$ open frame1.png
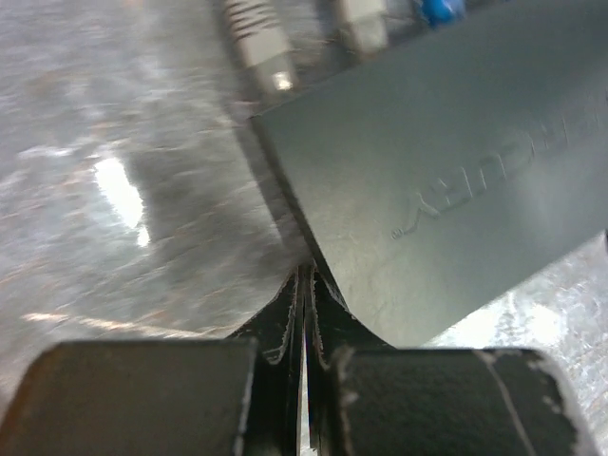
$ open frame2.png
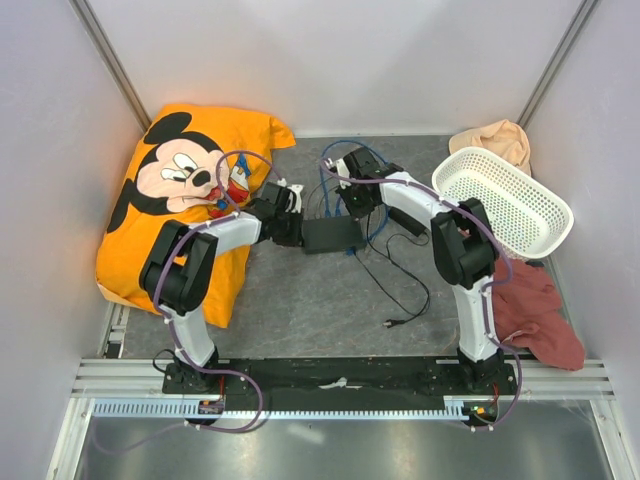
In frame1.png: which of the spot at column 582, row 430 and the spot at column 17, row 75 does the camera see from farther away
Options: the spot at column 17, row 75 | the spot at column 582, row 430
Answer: the spot at column 17, row 75
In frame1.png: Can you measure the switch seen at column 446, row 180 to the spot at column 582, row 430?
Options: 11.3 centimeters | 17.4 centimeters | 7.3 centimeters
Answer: 11.3 centimeters
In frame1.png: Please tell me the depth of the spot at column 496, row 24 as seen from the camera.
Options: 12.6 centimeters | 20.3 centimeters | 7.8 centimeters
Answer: 12.6 centimeters
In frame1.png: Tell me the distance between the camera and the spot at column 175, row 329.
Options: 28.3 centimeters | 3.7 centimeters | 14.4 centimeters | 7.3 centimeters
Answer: 14.4 centimeters
